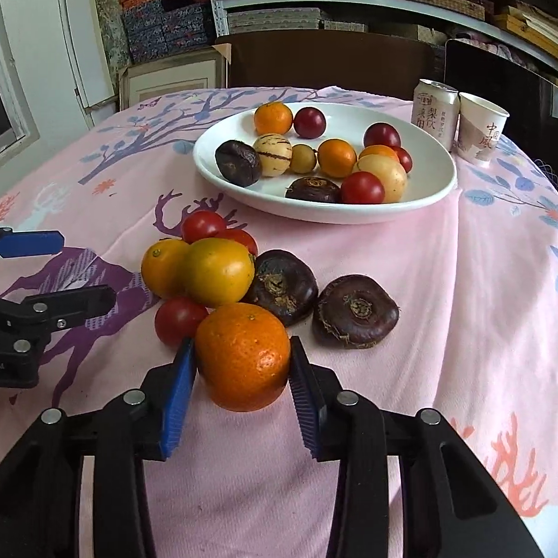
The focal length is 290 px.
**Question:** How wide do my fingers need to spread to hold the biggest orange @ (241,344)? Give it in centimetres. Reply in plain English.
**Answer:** The biggest orange @ (241,344) is approximately 3.6 cm in width.

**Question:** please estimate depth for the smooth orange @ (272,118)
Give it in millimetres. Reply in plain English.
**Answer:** In this image, the depth of the smooth orange @ (272,118) is roughly 288 mm.

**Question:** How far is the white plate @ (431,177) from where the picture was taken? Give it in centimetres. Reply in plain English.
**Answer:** The distance from the camera to the white plate @ (431,177) is 21.0 cm.

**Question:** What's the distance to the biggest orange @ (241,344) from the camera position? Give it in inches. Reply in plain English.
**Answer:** Measured from the camera, the biggest orange @ (241,344) is 4.0 in away.

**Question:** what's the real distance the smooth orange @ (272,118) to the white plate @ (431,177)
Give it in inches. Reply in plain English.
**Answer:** The segment joining the smooth orange @ (272,118) and the white plate @ (431,177) has a length of 7.2 in.

